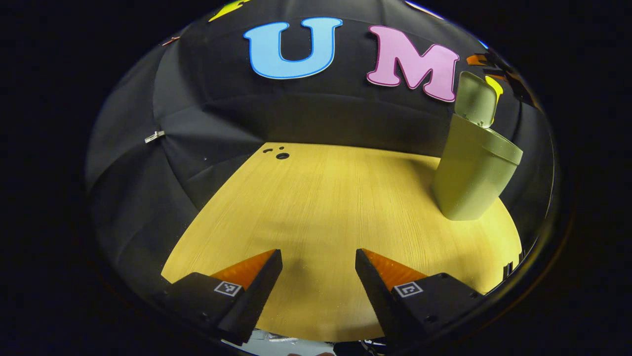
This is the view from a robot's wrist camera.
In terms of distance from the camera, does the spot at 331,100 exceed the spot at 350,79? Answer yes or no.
yes

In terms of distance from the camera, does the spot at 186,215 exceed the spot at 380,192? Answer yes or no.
yes

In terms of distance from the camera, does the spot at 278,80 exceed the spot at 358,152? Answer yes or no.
no

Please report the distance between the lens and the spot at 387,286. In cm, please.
7.6

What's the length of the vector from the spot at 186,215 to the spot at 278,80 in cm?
79.5

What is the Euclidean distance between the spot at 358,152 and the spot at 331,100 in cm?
28.6

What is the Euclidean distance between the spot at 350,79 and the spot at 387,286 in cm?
57.9

